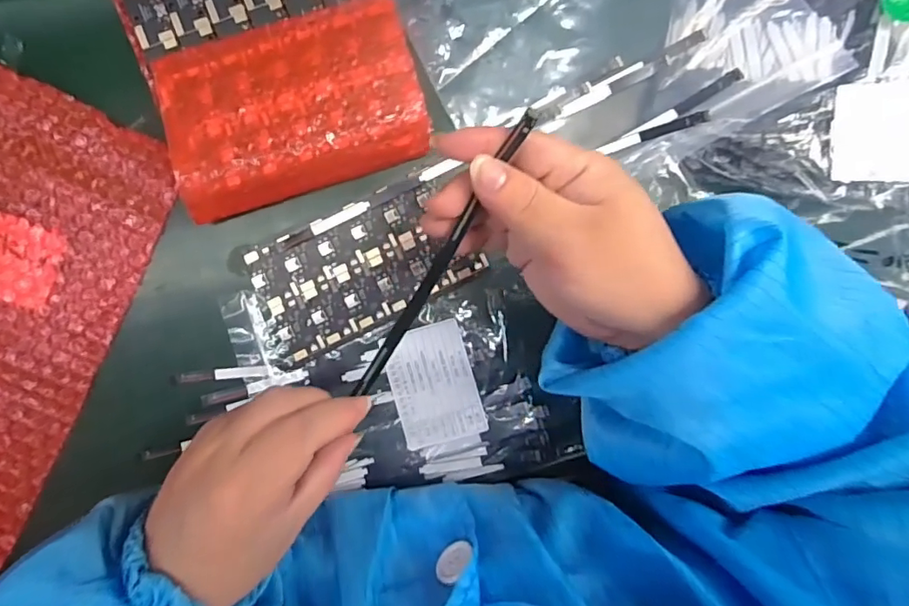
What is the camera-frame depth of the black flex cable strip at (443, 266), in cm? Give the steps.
Edges: (531, 113), (360, 396)
Actual span across the view ≈ 14.5 cm
Span in the image = √((531 - 360)² + (396 - 113)²) = 331 px
Focal length ≈ 530 px
Depth = focal length × actual span / span in the image = 530 × 14.5 / 331 = 23.2 cm
